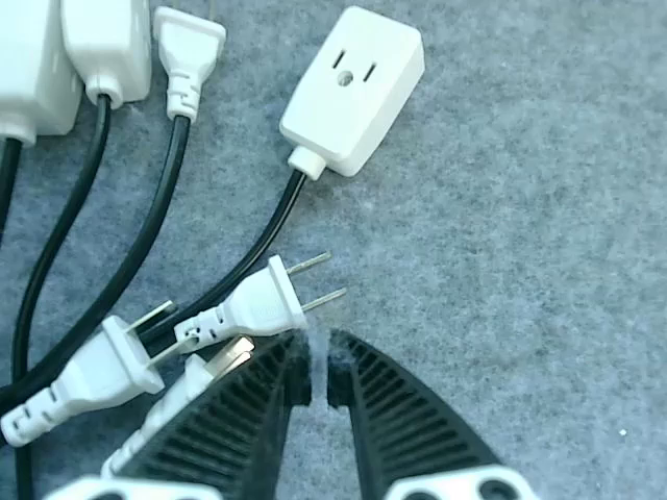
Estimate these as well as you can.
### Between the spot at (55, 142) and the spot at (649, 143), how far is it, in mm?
Around 208 mm, point to point.

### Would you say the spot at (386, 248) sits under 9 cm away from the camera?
No

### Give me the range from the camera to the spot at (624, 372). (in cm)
Estimated at 15.1 cm.

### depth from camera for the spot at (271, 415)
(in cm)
About 9.5 cm.

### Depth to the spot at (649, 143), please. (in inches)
Somewhere near 6.6 in.

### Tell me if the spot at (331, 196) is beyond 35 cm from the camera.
No

